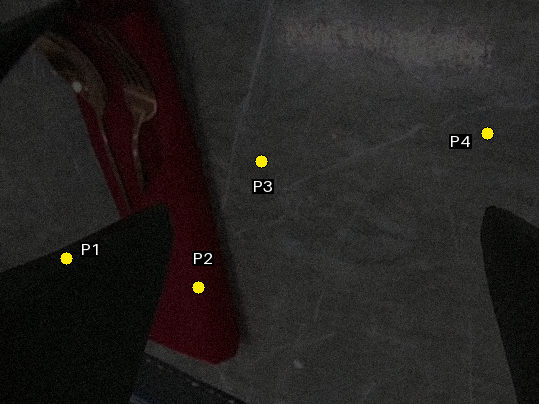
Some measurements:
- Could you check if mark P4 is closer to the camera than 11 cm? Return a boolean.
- false
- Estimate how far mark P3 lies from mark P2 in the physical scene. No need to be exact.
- 10 cm
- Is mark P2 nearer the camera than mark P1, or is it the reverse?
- mark P1
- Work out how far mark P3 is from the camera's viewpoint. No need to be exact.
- 29 cm
